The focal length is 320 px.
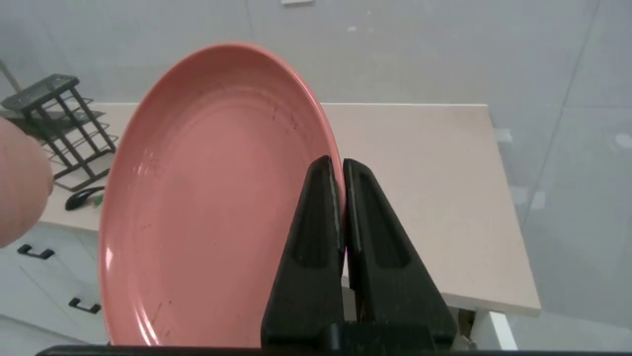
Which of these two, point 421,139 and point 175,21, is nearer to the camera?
point 421,139

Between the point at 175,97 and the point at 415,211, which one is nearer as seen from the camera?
the point at 175,97

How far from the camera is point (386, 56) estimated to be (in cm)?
83.4

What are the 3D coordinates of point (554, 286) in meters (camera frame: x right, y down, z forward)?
(0.817, 0.372, 1.085)

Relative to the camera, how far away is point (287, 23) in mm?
863

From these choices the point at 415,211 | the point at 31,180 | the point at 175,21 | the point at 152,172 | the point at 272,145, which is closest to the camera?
the point at 272,145

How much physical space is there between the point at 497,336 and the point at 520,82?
0.625 m

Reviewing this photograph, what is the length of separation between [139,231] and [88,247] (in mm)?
616

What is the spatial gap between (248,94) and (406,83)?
2.520 feet

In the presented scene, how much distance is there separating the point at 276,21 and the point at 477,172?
0.633m

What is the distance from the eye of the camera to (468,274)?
1.468 feet

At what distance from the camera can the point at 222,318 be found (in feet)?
0.529

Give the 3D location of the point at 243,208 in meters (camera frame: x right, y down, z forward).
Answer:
(-0.036, 0.016, 0.168)

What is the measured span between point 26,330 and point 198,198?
1821 mm

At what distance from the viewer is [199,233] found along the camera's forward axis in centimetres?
18.1

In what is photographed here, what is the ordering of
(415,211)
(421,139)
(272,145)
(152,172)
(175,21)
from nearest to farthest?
(272,145)
(152,172)
(415,211)
(421,139)
(175,21)

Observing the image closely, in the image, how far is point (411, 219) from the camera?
553mm

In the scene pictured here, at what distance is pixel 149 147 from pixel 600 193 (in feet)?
3.608

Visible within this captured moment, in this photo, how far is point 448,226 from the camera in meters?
0.529

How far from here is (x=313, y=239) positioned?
91 millimetres

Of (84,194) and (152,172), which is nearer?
(152,172)

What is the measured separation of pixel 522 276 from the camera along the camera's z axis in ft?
1.440

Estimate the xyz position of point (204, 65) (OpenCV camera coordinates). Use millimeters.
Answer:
(-57, -58, 170)
